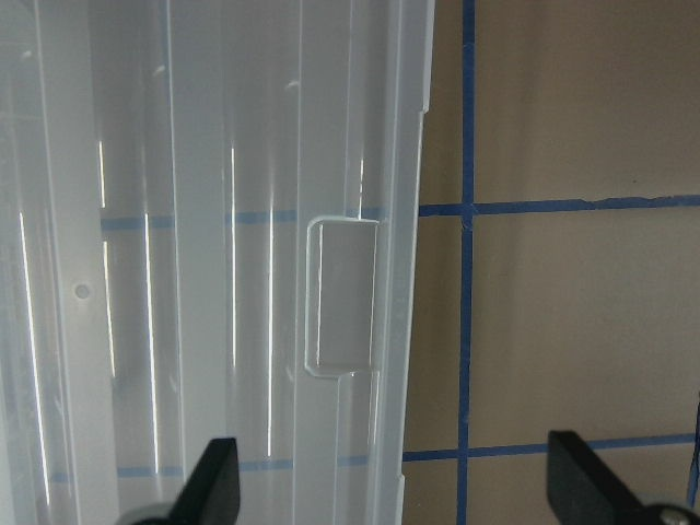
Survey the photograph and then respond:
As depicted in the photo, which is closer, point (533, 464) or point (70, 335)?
point (70, 335)

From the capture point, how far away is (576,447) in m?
0.132

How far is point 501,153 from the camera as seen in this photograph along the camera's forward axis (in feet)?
1.444

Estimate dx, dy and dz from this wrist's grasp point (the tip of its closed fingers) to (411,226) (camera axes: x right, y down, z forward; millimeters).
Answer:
(18, -76, 96)

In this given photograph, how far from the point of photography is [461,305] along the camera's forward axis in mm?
467

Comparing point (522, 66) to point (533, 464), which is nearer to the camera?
point (522, 66)

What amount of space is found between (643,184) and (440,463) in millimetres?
322

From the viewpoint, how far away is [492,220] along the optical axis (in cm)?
45.2

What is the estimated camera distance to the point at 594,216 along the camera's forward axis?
456 millimetres

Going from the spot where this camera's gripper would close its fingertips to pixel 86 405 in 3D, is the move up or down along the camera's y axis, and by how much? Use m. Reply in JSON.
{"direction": "down", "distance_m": 0.059}

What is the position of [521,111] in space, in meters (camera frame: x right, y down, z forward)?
(0.144, -0.129, 0.433)

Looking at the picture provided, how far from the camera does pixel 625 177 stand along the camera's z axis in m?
0.450

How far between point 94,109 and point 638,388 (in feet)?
1.772

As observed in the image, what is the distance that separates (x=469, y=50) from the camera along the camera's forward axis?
16.60 inches

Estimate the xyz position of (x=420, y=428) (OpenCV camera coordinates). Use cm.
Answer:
(6.6, 16.0, 49.1)

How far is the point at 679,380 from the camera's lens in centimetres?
49.4

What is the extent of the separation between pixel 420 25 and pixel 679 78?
31.6 cm

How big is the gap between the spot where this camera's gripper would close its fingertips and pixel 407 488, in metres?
0.384

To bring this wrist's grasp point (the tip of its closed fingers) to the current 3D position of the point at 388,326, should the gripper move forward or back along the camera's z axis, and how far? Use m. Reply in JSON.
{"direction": "forward", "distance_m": 0.100}

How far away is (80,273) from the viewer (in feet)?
1.306

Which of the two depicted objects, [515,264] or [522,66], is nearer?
[522,66]

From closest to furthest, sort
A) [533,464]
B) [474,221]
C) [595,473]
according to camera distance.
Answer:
[595,473] → [474,221] → [533,464]

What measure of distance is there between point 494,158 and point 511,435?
268 millimetres

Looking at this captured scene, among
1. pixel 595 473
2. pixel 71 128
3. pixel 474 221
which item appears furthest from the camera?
pixel 474 221

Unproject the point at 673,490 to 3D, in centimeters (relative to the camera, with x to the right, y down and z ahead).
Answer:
(33.1, 23.6, 52.1)

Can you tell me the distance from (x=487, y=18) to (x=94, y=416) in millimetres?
459

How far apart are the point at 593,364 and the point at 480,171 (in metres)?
0.218
